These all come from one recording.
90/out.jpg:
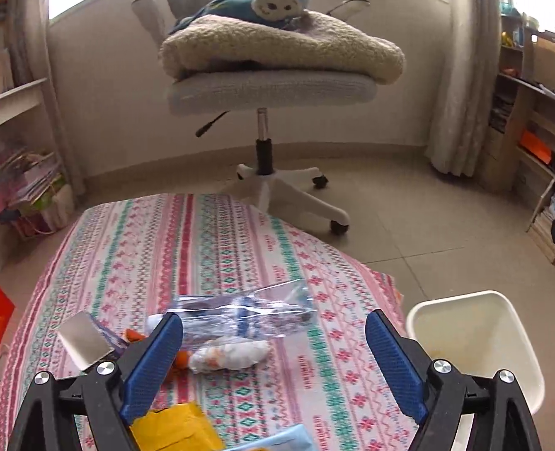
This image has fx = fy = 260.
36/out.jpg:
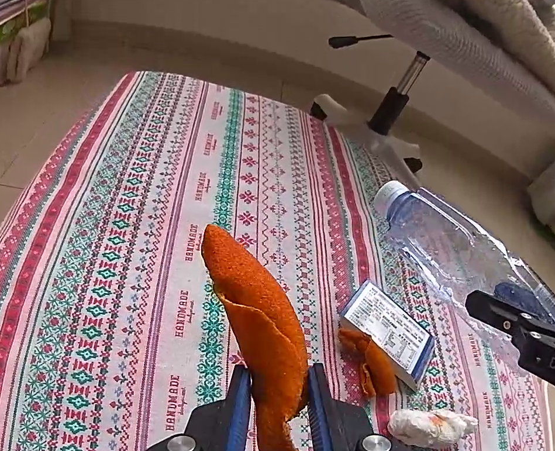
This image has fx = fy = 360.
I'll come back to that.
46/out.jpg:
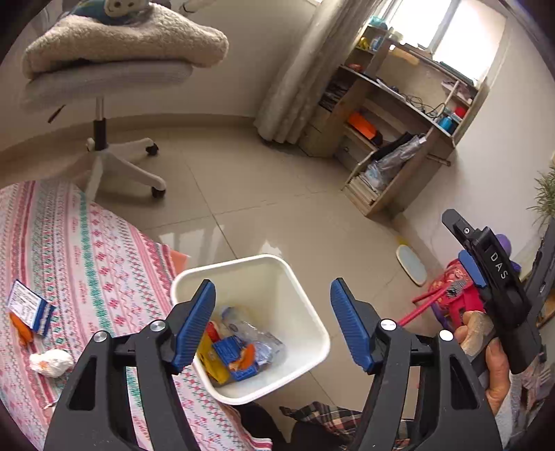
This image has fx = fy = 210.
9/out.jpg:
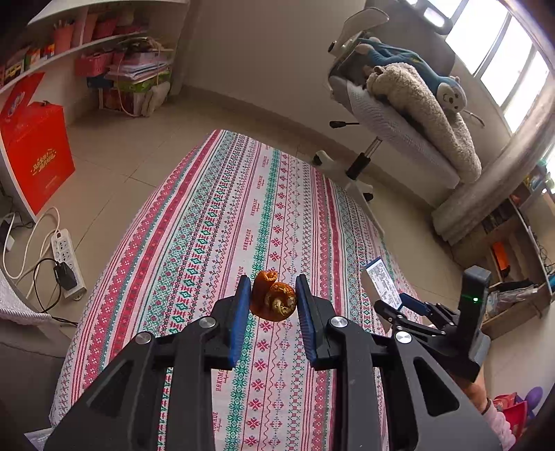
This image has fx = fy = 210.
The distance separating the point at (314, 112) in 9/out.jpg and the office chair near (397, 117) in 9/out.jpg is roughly 806 millimetres.
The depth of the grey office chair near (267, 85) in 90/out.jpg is 421 millimetres.
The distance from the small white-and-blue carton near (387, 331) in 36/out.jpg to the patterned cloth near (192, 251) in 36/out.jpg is 189 millimetres.
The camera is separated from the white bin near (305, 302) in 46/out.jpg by 373 millimetres.
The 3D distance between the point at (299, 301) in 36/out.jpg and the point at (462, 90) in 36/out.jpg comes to 1276 millimetres.
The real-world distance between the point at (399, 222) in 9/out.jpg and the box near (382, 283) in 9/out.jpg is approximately 1065 millimetres.
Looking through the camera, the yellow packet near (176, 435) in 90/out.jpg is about 168 millimetres away.
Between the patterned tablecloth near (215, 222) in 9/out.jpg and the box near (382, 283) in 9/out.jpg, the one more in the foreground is the box.
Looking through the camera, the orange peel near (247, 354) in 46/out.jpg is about 427 millimetres away.
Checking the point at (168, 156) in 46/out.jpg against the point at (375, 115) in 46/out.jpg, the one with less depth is the point at (168, 156) in 46/out.jpg.
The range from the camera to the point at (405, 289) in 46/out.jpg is 940 millimetres.
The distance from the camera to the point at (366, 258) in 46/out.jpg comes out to 979 millimetres.
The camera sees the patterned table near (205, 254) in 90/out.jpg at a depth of 390 millimetres.
